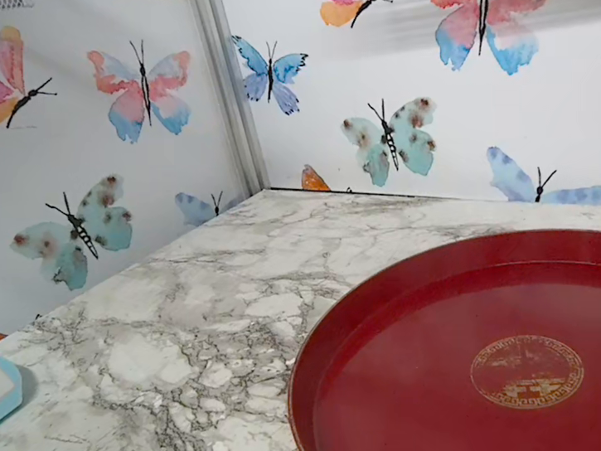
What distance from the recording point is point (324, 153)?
0.807 meters

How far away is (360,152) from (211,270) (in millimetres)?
262

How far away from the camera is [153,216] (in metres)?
0.810

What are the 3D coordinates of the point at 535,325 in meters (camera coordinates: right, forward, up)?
(0.168, 0.376, -0.066)

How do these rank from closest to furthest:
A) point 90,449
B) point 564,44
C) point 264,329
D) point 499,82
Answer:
point 90,449, point 264,329, point 564,44, point 499,82

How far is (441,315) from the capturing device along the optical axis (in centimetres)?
42.1

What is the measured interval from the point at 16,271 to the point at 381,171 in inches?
18.04

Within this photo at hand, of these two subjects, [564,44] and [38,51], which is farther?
[38,51]

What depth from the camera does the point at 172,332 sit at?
52.7 cm

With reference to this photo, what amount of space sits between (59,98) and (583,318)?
2.075 feet

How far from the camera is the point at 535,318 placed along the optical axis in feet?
1.251

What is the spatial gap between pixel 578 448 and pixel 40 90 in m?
0.671

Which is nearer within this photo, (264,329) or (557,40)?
(264,329)

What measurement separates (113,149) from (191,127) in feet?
0.404

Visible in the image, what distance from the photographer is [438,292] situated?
44.7 centimetres

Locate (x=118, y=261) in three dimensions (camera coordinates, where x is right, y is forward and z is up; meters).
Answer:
(-0.239, 0.777, -0.046)

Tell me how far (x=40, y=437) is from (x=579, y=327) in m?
0.398

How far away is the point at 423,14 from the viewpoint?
62.9 cm

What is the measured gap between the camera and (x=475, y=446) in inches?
11.78

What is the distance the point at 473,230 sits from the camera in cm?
55.6

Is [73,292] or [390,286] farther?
[73,292]

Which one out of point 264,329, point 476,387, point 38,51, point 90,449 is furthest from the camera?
point 38,51

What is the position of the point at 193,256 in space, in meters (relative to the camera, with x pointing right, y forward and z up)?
(-0.124, 0.688, -0.035)
